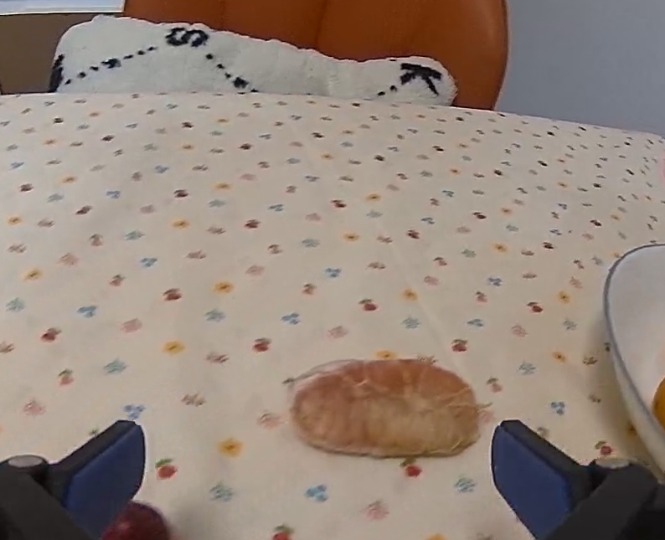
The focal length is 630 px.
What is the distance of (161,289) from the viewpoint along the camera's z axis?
26.9 centimetres

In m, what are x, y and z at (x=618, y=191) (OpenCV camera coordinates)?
(0.221, -0.061, 0.444)

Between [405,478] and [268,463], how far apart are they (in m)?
0.050

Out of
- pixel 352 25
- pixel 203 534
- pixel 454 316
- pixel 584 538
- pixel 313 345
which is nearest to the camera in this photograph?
pixel 584 538

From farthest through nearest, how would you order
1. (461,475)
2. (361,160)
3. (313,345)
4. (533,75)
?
1. (533,75)
2. (361,160)
3. (313,345)
4. (461,475)

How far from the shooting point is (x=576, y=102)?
1.364m

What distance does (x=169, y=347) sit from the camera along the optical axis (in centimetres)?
24.4

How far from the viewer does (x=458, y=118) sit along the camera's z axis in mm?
498

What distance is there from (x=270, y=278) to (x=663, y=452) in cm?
18.7

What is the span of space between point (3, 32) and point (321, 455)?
1.508m

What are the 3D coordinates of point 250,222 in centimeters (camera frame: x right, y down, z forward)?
(-4.3, -2.5, 32.2)

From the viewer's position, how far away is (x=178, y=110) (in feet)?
1.354

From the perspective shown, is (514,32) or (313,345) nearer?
(313,345)

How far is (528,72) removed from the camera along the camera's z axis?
1.528 meters

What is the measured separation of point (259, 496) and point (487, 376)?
117mm

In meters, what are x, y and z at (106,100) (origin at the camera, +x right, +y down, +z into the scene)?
(-0.159, -0.120, 0.410)

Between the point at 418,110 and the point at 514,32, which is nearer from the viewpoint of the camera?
the point at 418,110

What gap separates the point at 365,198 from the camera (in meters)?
0.363

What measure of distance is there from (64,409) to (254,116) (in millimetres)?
273

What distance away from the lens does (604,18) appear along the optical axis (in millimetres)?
1244

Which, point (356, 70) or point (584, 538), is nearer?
point (584, 538)

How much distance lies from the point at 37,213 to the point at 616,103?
1269mm

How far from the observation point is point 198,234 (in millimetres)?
305
